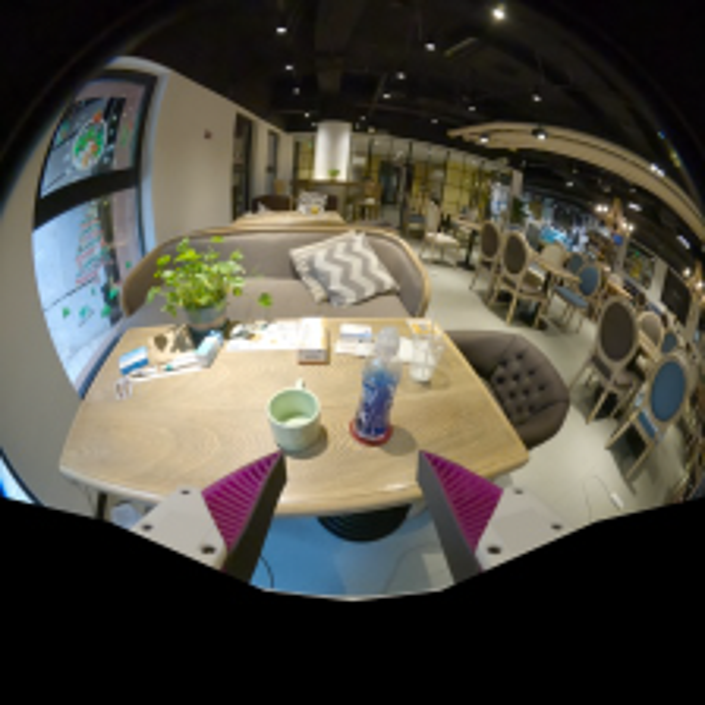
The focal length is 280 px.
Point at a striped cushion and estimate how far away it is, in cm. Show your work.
Pixel: (341, 269)
Endpoints: (322, 283), (378, 262)
Span in the image = sqrt((378 - 322)**2 + (283 - 262)**2) = 60 px
Physical span ~ 34.8 cm
Depth = focal length * physical span / span in the image = 280 * 34.8 / 60 = 162.4 cm
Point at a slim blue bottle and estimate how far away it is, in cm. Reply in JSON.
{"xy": [376, 398], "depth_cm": 46.5}
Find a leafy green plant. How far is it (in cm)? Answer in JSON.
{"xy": [203, 284], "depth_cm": 65.3}
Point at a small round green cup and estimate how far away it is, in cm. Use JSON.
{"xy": [294, 413], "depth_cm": 55.7}
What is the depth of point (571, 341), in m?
2.549
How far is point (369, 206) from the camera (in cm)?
522.0
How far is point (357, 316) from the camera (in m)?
1.385
